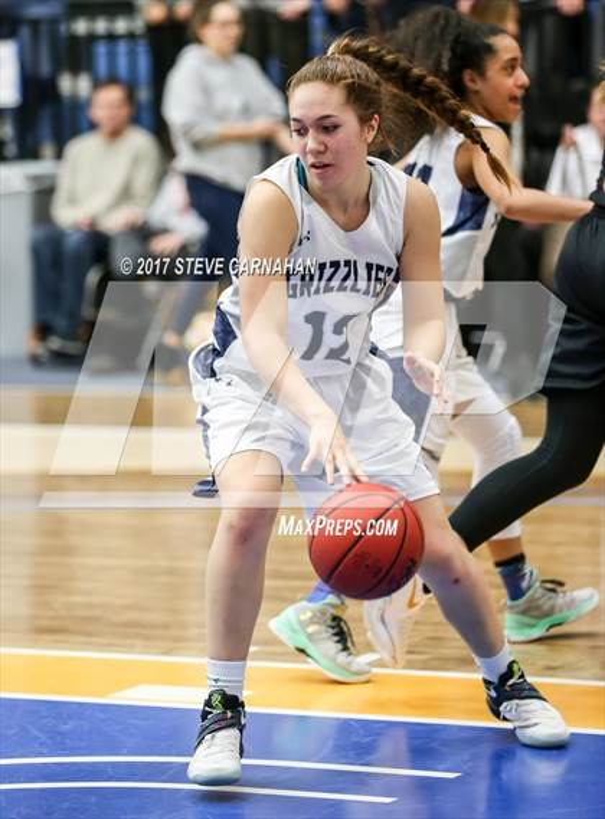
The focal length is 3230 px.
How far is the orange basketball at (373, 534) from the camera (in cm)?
657.9
